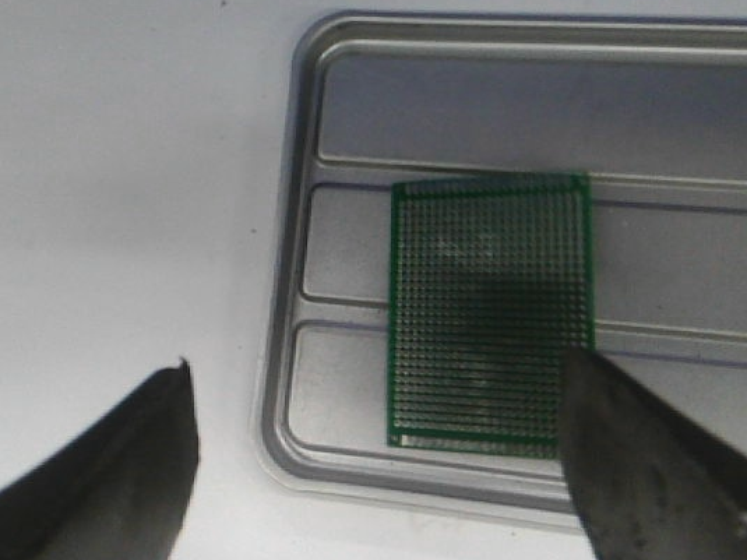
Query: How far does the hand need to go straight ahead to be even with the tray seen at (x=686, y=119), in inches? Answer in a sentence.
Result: In the pointing direction, the distance still to close between the jaws and the tray seen at (x=686, y=119) is 4.5 in.
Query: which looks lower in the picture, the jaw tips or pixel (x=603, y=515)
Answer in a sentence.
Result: Pixel (x=603, y=515) is lower in the picture.
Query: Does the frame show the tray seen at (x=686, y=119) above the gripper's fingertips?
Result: Yes.
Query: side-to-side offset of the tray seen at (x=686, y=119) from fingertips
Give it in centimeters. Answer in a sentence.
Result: For the fingers to line up with the tray seen at (x=686, y=119), the hand should shift 9.5 cm to the right.
